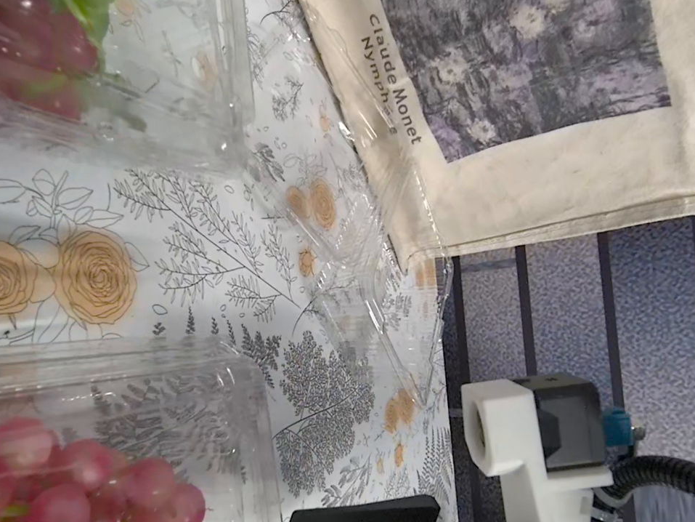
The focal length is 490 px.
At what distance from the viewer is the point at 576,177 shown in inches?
17.03

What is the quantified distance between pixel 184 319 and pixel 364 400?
0.214 metres

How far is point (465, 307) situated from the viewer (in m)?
0.687

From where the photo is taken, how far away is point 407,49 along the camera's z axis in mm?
404

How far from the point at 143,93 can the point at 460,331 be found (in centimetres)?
53.8

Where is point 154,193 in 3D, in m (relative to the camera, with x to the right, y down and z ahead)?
(-0.098, -0.031, 0.243)

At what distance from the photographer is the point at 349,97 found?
42.6 cm

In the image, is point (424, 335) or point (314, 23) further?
point (424, 335)

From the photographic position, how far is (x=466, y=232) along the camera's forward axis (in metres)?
0.501

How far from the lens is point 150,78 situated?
252 mm

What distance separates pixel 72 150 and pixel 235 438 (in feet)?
0.536

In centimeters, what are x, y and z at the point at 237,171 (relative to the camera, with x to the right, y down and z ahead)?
(-6.9, -5.1, 30.6)

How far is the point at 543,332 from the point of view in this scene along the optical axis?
25.20 inches

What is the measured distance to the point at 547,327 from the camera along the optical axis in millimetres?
638

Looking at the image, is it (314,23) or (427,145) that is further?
(427,145)

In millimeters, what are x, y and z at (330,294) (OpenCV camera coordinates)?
(-15, 26, 390)

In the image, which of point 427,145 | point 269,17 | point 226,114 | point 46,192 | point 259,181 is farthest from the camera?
point 427,145

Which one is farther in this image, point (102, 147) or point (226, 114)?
point (226, 114)

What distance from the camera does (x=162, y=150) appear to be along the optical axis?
0.253m

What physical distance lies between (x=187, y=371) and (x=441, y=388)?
1.392ft

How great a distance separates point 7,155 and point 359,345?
0.300 meters

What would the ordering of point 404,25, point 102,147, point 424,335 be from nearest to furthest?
1. point 102,147
2. point 404,25
3. point 424,335

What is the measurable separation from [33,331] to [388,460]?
1.134 ft
